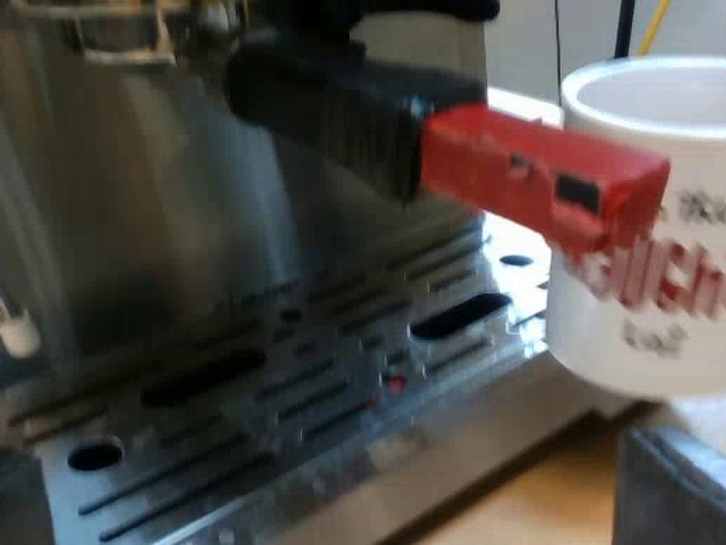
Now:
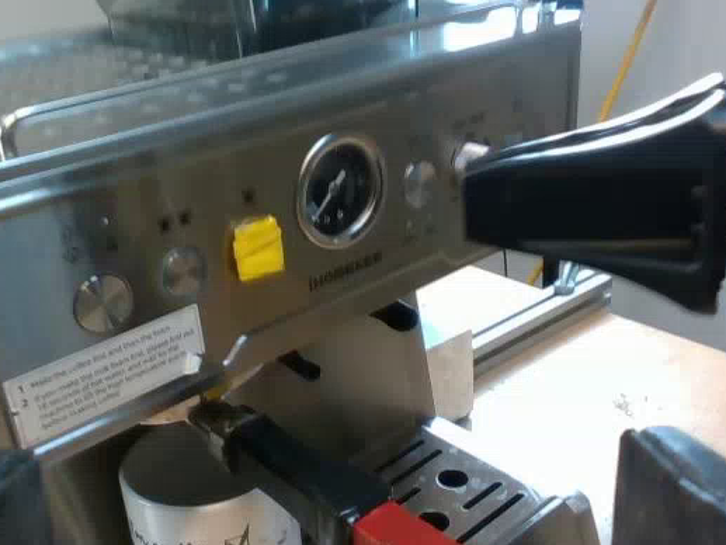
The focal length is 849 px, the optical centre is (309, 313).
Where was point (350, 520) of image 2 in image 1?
[418, 114]
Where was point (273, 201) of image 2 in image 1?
out of view
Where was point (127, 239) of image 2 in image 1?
out of view
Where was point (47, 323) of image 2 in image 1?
out of view
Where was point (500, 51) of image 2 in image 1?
out of view
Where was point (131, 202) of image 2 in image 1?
out of view
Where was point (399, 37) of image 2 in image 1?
out of view
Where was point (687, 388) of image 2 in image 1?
out of view
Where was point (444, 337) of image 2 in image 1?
hidden
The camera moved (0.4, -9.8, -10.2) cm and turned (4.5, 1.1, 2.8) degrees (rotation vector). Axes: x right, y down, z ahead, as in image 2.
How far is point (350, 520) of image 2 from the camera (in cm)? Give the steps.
Match in image 1: (418, 114)
Lens distortion: small
Corrected for the turn = (418, 114) rotated by (-4.5, -1.1, -2.8) degrees = (392, 179)
Disparity in y = 179 − 520 = -341 px
Pixels from centre = 179 − 313 = -134 px
Depth = (focal length × move down − pixels from centre × move ahead) ÷ disparity = (849 × (-9.8) − (-134) × (-10.2)) ÷ (-341) = (-8320.2 − 1366.8) ÷ (-341) = -9687 ÷ (-341) = 28.4 cm
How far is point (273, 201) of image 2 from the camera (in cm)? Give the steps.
Match in image 1: out of view, so can't triangulate
Estimated depth ≈ 30.3 cm
